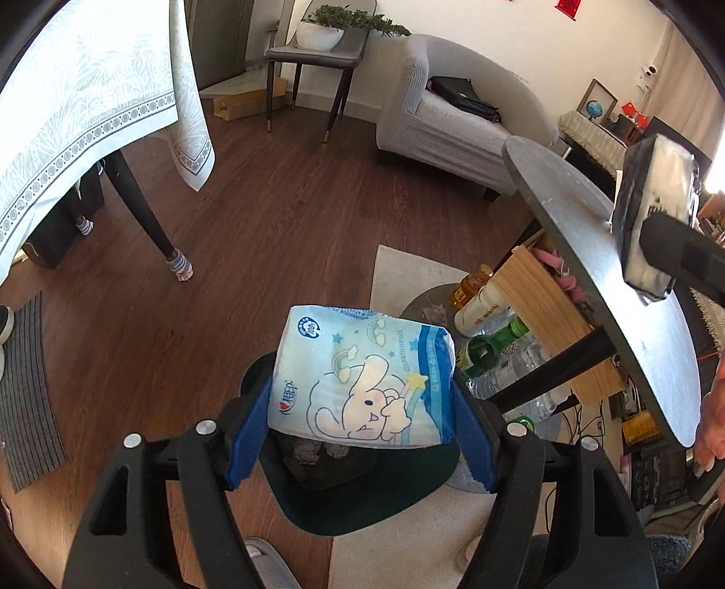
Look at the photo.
How far is the point at (482, 364) from me, looking through this camera? In cm, please. 40.8
How far is the dark green trash bin at (362, 507) from me, looking through this camera? In cm, please. 28.1
How far is the light-blue cartoon tissue pack at (362, 380) from me, looking through this camera? In cm, please. 10.6
How far is the point at (416, 138) from me, looking through this camera? In cm, please. 94.3
How far is the point at (223, 311) from me, looking through this camera? In cm, please. 60.4
How far is the point at (258, 423) from me, looking through this camera? In cm, please. 8.5
How far from the camera would you say the point at (577, 249) is? In cm, please. 14.5
Check if the point at (413, 336) is closer to camera than the point at (366, 482). Yes
